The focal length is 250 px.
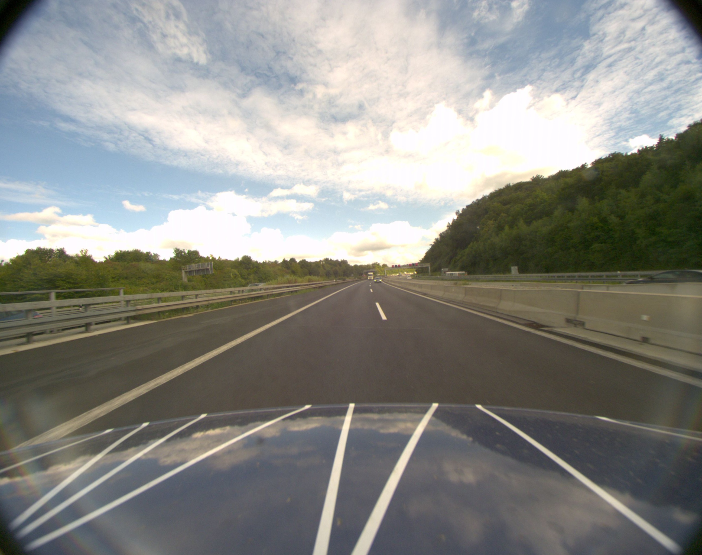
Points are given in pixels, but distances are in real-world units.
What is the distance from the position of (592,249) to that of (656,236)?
9.63m

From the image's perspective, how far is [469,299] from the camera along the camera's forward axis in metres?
12.5

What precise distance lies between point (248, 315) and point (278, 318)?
2.26 m

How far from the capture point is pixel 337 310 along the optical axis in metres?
12.4

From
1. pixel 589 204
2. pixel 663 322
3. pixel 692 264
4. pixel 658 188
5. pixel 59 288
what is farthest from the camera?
pixel 589 204

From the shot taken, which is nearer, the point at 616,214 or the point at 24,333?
the point at 24,333

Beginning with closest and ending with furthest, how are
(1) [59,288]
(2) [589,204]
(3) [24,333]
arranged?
1. (3) [24,333]
2. (1) [59,288]
3. (2) [589,204]

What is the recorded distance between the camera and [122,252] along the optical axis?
260 ft

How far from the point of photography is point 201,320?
34.4ft

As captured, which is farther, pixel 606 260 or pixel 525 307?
pixel 606 260

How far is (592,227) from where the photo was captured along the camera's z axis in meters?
42.9

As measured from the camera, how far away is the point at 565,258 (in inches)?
1882

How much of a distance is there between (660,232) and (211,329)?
166ft

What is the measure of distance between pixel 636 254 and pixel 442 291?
128ft

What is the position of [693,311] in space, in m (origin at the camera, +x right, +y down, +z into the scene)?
(5.52, 0.50, 3.99)

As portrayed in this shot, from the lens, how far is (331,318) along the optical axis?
1009 centimetres

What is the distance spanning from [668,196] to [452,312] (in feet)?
149

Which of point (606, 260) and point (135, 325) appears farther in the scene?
point (606, 260)

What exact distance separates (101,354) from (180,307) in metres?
5.48

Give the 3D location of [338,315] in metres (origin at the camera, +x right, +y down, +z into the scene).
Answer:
(-0.63, 1.55, 10.82)

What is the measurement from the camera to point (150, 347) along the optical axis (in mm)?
6413

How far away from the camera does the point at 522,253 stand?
61256 millimetres

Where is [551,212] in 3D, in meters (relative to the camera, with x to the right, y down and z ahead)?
(54.23, -18.51, 67.16)
